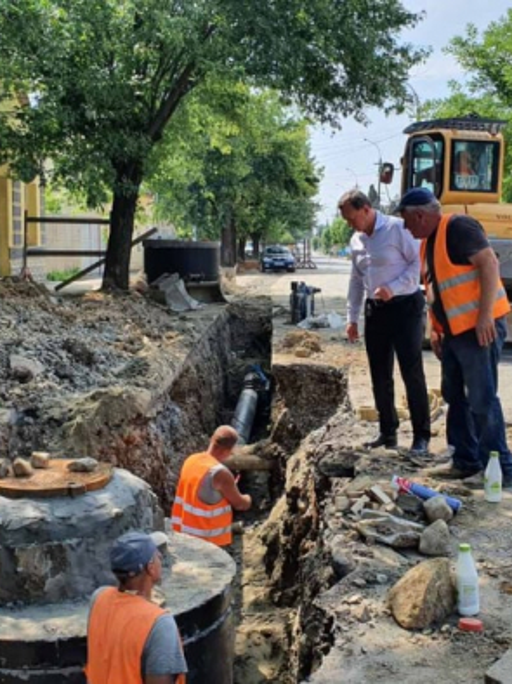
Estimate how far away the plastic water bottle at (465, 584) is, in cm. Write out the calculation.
Edges: (464, 542), (469, 617)
Physical size ≈ 30.6 cm
Apparent size = √((469 − 464)² + (617 − 542)²) = 75 px
Focal length ≈ 850 px
Distance from the camera = focal length × physical size / apparent size = 850 × 30.6 / 75 = 346.8 cm
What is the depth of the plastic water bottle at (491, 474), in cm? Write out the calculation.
Edges: (493, 451), (493, 502)
Physical size ≈ 29.2 cm
Apparent size = 502 − 451 = 51 px
Distance from the camera = focal length × physical size / apparent size = 850 × 29.2 / 51 = 486.7 cm
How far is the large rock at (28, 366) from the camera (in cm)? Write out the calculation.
Edges: (9, 368), (44, 368)
Physical size ≈ 32.1 cm
Apparent size = 44 − 9 = 35 px
Distance from the camera = focal length × physical size / apparent size = 850 × 32.1 / 35 = 779.6 cm
